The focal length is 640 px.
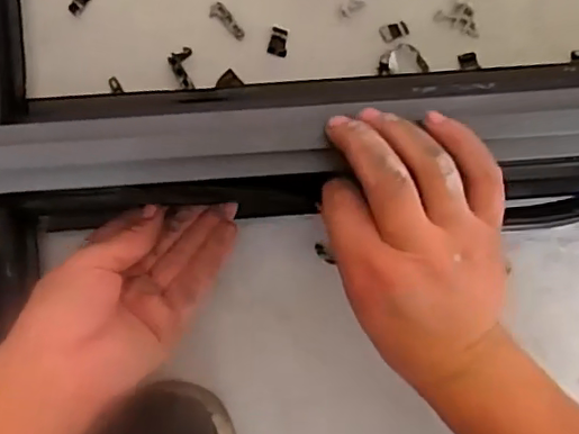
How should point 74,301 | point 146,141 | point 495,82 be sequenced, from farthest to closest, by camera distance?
1. point 495,82
2. point 146,141
3. point 74,301

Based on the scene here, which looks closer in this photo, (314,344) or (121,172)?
(121,172)

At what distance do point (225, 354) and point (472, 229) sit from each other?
17.8 centimetres

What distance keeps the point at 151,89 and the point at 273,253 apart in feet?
0.433

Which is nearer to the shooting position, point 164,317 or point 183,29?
point 164,317

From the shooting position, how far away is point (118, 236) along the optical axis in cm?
35.3

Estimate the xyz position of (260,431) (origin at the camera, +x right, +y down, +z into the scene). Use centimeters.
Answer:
(-2.0, 13.8, 41.9)

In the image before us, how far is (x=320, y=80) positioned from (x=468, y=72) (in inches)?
3.72

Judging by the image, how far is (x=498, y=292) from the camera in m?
0.344

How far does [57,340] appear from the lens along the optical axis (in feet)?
0.976

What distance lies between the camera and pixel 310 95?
40.4 centimetres

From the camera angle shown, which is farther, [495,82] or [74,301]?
[495,82]

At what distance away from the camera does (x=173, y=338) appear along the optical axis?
35.7 cm

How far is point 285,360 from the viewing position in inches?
16.40

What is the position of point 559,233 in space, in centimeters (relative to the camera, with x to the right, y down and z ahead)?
(17.6, 1.0, 43.9)

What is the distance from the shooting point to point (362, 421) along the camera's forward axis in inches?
16.86

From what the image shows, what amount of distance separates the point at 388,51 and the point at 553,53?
109 mm

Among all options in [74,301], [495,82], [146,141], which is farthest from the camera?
[495,82]

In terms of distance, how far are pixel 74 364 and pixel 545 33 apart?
358 mm

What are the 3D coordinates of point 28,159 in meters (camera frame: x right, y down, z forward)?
(-0.143, -0.032, 0.339)

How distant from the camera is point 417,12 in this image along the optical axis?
423mm

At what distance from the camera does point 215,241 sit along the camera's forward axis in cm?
37.6

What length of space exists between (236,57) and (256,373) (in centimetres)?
20.5
